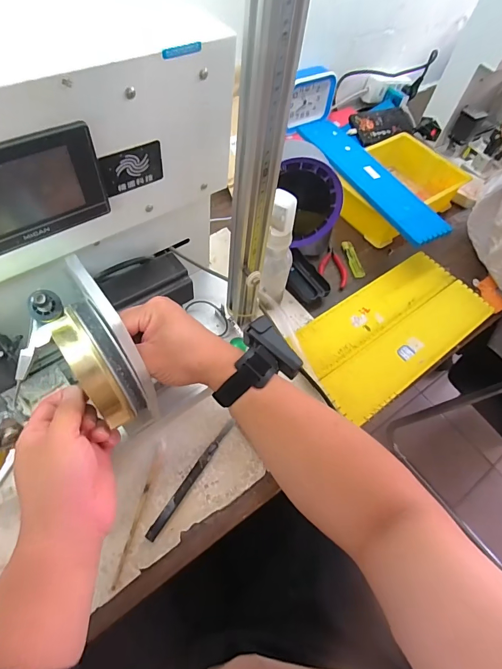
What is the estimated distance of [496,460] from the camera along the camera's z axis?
1.156 m

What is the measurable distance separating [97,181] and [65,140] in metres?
0.044

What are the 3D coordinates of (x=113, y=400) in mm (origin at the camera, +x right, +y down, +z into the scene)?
(-124, 59, 329)

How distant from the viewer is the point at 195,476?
0.445m

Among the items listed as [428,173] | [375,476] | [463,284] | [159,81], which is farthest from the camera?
[428,173]

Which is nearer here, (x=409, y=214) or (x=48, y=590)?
(x=48, y=590)

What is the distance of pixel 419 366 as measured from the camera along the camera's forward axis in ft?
1.809

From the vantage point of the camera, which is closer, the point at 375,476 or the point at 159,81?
the point at 159,81

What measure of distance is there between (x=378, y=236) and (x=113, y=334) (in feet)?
1.791

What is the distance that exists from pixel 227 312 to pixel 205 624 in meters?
0.394

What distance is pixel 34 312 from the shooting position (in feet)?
1.063

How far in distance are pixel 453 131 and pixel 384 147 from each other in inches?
6.03

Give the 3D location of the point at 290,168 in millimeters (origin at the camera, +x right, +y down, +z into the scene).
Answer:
(57, -238, 524)

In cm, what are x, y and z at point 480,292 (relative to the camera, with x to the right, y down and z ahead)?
(40.4, -7.3, 64.4)

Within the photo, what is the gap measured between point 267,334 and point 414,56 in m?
0.862

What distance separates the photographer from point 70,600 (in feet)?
0.872

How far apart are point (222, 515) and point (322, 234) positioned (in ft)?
1.449

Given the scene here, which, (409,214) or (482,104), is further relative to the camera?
(482,104)

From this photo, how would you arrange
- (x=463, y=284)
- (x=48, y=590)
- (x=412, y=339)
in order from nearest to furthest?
(x=48, y=590), (x=412, y=339), (x=463, y=284)

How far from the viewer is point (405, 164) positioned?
77.3 cm

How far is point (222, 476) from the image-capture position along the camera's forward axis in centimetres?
45.2

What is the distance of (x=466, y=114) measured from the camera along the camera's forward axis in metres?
0.751

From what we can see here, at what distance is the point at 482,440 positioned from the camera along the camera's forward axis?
117.3 cm
